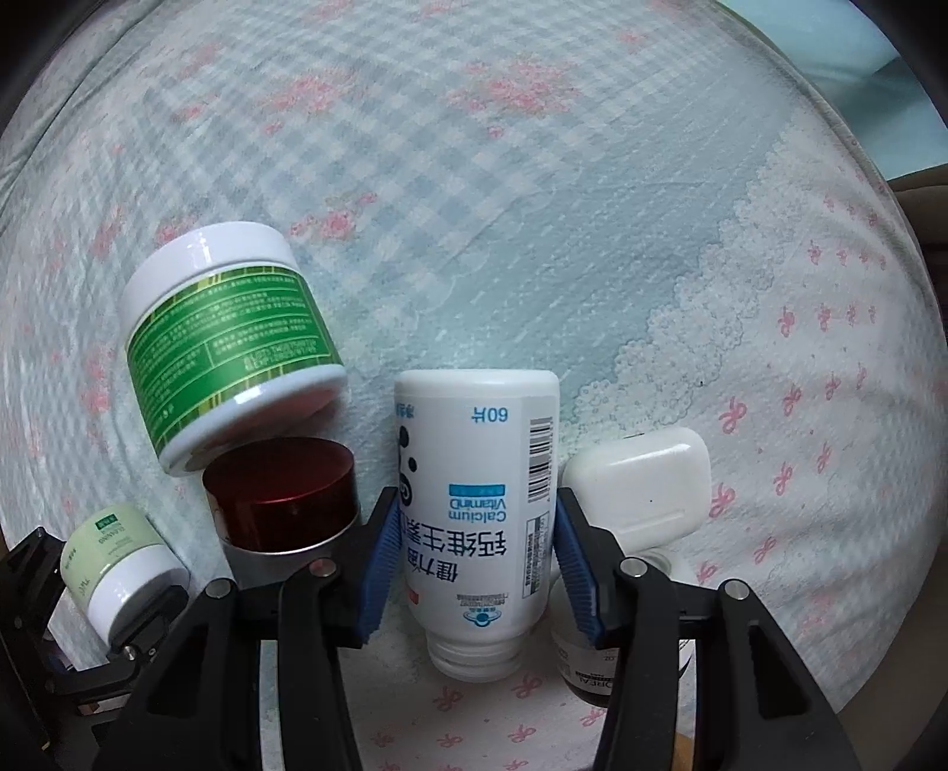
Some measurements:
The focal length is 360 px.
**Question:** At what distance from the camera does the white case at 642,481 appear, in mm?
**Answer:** 110 millimetres.

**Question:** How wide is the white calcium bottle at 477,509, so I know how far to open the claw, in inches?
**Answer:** 1.6 inches.

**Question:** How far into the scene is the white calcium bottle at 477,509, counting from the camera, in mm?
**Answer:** 85 millimetres.

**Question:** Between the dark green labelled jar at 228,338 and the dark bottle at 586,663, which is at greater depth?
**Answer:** The dark bottle.

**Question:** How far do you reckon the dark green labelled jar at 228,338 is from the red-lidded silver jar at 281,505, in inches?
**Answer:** 1.7 inches.

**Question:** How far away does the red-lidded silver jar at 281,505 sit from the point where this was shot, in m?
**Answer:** 0.080 metres.

